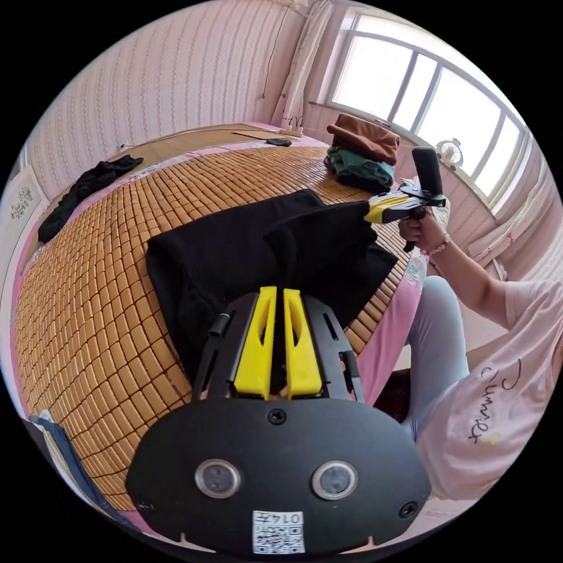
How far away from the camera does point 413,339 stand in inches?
17.38

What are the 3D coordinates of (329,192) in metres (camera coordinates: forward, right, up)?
(0.529, 0.165, 0.343)

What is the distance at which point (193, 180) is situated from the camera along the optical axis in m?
0.44

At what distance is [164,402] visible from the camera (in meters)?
0.16

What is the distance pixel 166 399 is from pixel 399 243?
0.68 m

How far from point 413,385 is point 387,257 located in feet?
1.46

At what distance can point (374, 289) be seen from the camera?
12.70 inches

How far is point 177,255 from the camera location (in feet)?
0.82

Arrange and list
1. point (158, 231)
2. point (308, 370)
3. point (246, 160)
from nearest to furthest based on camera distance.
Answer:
point (308, 370), point (158, 231), point (246, 160)

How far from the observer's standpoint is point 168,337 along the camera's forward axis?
0.659ft

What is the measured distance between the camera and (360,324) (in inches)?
10.94

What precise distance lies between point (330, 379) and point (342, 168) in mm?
765

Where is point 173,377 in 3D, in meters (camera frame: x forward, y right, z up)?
(0.177, -0.151, -0.123)

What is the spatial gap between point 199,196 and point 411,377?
0.90 m

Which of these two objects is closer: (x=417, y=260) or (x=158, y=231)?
(x=158, y=231)

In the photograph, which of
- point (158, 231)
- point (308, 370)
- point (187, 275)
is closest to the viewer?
point (308, 370)

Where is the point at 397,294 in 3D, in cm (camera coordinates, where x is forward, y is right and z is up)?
(33.8, 27.1, -1.7)

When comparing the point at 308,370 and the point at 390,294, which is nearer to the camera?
the point at 308,370

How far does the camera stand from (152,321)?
0.21m

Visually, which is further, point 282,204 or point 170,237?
point 282,204

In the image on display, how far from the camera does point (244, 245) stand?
0.31 metres

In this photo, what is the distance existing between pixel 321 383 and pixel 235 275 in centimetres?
24.0

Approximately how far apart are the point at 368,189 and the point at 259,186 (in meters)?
0.49
